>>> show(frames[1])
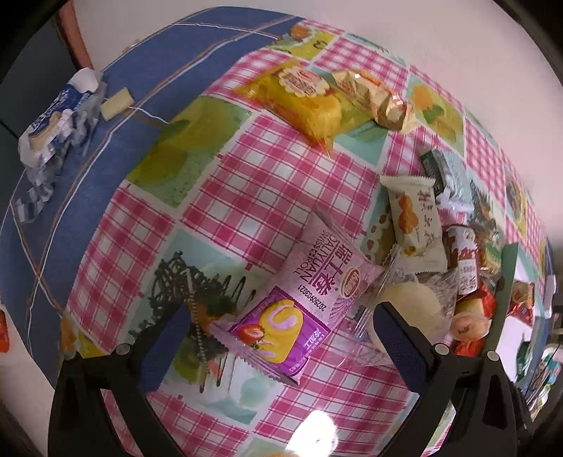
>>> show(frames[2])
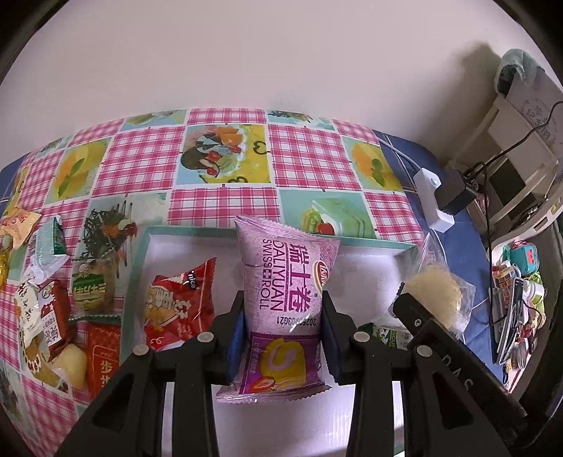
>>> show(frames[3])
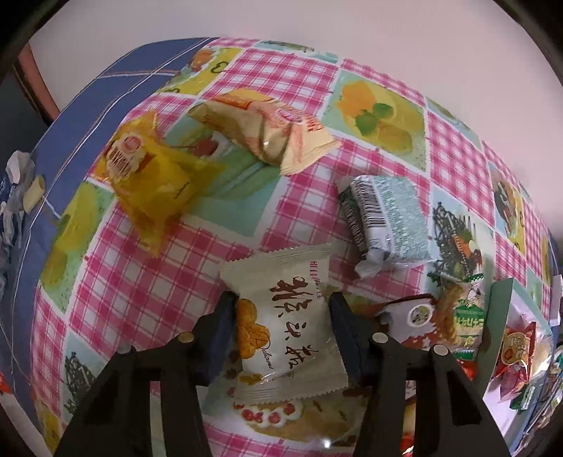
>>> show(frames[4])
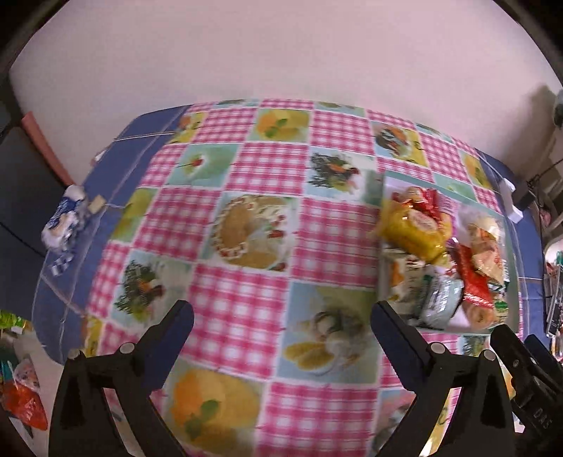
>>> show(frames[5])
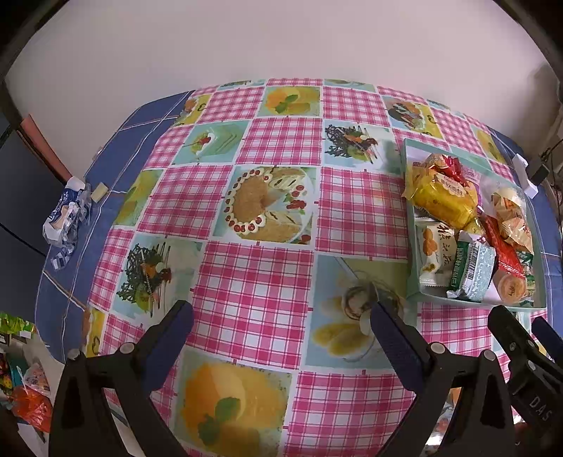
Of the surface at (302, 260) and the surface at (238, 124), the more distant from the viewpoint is the surface at (238, 124).
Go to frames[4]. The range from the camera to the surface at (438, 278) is 7.3in.
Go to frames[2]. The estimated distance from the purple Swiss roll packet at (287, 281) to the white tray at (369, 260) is 6.5in.
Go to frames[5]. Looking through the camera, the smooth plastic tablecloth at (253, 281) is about 8.6in away.
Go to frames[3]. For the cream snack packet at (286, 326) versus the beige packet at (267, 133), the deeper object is the beige packet.
